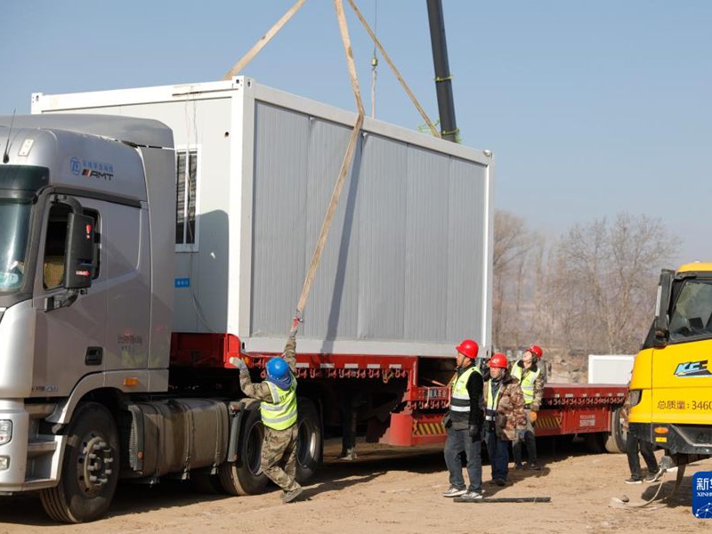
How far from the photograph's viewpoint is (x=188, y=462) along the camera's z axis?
11239 mm

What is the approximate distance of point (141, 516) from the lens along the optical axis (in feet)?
34.5

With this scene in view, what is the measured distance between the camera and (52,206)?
940cm

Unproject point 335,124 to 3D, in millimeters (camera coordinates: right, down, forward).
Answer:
(-248, -1692, 13187)

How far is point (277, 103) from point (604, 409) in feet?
31.3

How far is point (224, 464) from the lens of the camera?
12068mm

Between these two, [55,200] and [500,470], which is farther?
[500,470]

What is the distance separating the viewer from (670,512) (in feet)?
37.4

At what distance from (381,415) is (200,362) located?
3.72 metres

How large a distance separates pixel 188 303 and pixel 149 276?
113cm

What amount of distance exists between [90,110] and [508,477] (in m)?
7.22

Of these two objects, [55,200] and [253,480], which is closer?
[55,200]

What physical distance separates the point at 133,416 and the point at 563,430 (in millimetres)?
9002

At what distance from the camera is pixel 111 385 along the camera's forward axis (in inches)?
404

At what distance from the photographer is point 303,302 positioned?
1241 centimetres

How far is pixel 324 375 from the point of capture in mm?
13062

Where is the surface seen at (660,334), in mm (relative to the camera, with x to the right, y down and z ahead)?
(3014, 664, 11013)

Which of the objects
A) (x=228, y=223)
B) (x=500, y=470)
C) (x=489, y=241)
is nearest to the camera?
(x=228, y=223)

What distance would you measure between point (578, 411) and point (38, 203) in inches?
441

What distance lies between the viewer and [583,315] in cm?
6909

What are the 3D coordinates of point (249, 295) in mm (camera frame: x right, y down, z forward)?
(-1119, 304, 11709)

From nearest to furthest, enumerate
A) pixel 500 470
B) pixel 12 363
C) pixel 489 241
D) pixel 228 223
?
pixel 12 363 → pixel 228 223 → pixel 500 470 → pixel 489 241
